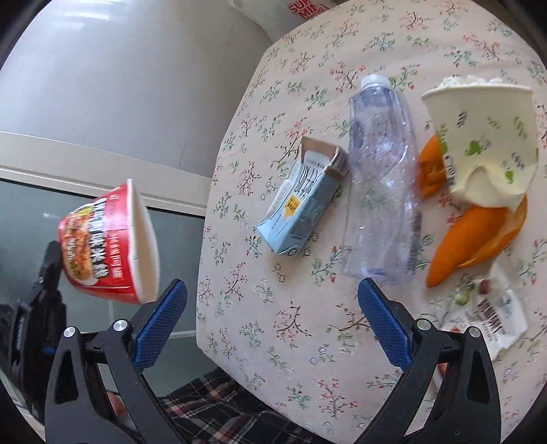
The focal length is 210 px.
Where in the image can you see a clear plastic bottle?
(383,181)

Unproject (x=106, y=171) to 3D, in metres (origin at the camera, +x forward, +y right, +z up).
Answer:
(0.268, -0.285, 0.088)

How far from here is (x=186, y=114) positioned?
465mm

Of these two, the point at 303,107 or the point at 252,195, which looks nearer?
the point at 303,107

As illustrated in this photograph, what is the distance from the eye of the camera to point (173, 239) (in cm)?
38.1

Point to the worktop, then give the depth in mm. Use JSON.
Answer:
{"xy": [308, 324], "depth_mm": 207}

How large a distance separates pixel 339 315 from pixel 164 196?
1.127 feet

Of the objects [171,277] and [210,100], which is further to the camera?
[210,100]

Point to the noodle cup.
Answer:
[109,239]

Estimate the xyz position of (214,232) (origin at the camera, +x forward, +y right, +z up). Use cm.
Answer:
(36.8, -10.5, -1.7)

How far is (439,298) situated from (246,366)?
27.4 centimetres

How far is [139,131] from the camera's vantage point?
38.9cm

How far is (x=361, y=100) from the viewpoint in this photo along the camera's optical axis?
14.7cm

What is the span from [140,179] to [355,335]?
1.290 feet

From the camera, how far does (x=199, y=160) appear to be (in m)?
0.510

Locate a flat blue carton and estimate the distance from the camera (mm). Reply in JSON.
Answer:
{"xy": [301, 205], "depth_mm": 197}

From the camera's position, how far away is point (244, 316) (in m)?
0.282

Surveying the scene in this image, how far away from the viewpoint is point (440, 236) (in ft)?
0.425

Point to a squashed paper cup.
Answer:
(485, 137)

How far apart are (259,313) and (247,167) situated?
220 mm

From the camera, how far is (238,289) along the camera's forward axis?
0.989 ft

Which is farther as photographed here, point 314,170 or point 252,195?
point 252,195

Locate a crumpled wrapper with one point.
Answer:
(492, 318)
